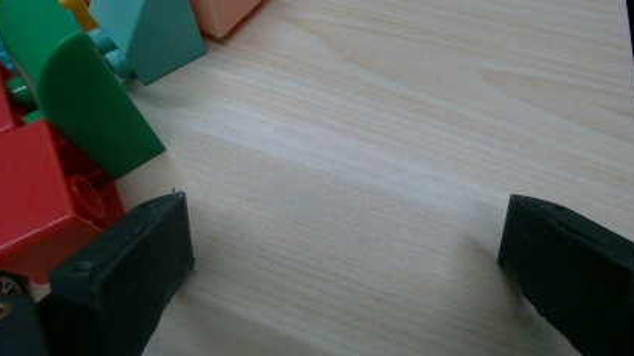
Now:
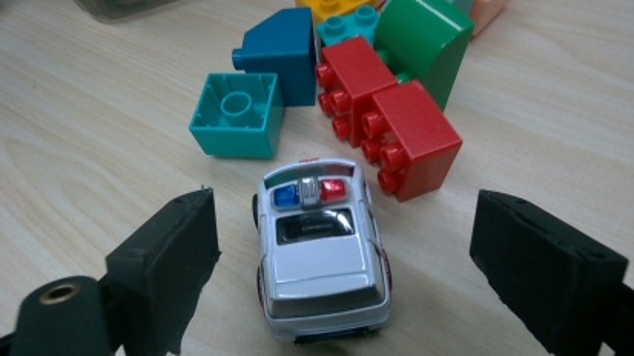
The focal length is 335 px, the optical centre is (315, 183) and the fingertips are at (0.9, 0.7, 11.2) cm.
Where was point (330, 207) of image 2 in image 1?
out of view
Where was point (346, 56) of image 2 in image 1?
out of view
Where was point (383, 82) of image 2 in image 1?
out of view
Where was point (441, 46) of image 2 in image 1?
[41, 64]
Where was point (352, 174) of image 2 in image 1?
out of view
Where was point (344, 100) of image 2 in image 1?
out of view
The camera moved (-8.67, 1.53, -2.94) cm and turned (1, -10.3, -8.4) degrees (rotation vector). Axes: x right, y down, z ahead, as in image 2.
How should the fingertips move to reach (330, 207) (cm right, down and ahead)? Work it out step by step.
In image 1: out of view, so can't triangulate
Depth by eye ≈ 9.9 cm
Right of the camera = (x - centre x) × depth / focal length = (330 - 315) × 9.9 / 335 = 0.4 cm
Down from the camera = (y - centre y) × depth / focal length = (207 - 183) × 9.9 / 335 = 0.7 cm
Offset = (right, down, depth) - fingertips = (0.4, 0.7, 9.9) - (0.9, 0.7, 11.2) = (-0.5, 0.0, -1.3) cm
Would closing now pinch that exact spot? yes
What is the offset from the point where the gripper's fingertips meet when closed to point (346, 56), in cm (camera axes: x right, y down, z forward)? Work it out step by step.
In image 1: out of view, so can't triangulate
Depth by eye ≈ 13.3 cm
Right of the camera = (x - centre x) × depth / focal length = (346 - 315) × 13.3 / 335 = 1.2 cm
Down from the camera = (y - centre y) × depth / focal length = (56 - 183) × 13.3 / 335 = -5.0 cm
Offset = (right, down, depth) - fingertips = (1.2, -5.0, 13.3) - (0.9, 0.7, 11.2) = (0.3, -5.7, 2.1) cm
Would closing now pinch that exact spot? no
